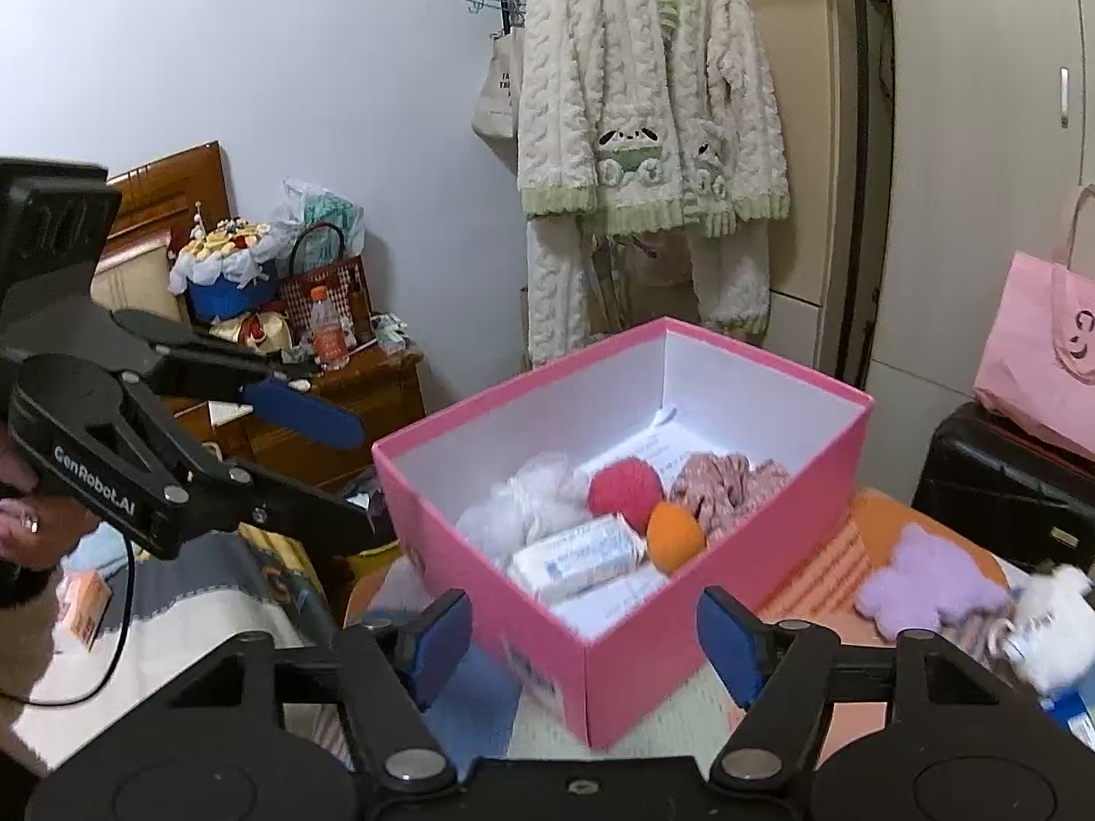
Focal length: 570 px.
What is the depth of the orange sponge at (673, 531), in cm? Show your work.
True size ≈ 4.1 cm
Edges: (646, 553), (693, 517)
Size in the image = √((693 - 646)² + (553 - 517)²) = 59 px
Distance = focal length · true size / size in the image = 570 · 4.1 / 59 = 39.6 cm
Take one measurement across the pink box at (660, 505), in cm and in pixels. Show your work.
True size ≈ 23.2 cm
Edges: (529, 372), (760, 607)
Size in the image = √((760 - 529)² + (607 - 372)²) = 330 px
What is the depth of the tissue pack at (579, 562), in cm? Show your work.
True size ≈ 4.4 cm
Edges: (565, 530), (590, 588)
Size in the image = √((590 - 565)² + (588 - 530)²) = 63 px
Distance = focal length · true size / size in the image = 570 · 4.4 / 63 = 39.8 cm
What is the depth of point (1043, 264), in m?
0.628
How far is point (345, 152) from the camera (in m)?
1.143
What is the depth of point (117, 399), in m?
0.138
